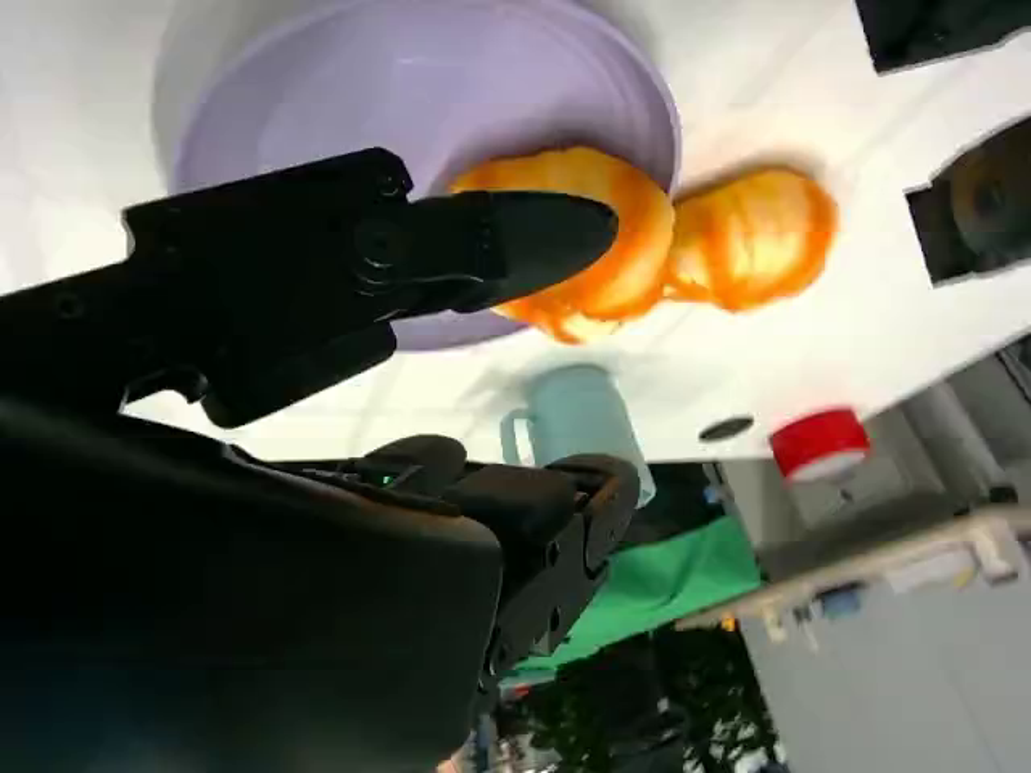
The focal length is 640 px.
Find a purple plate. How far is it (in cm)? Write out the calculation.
Pixel: (456, 84)
Edge pixels: (203, 99), (670, 99)
Size in pixels = 670 − 203 = 467 px
Actual size ≈ 15.6 cm
Distance from the camera = focal length × actual size ÷ size in pixels = 640 × 15.6 ÷ 467 = 21.4 cm
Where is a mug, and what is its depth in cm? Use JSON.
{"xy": [574, 414], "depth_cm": 42.9}
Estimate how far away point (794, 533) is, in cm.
195.5
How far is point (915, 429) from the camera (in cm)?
178.6
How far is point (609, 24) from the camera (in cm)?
19.5
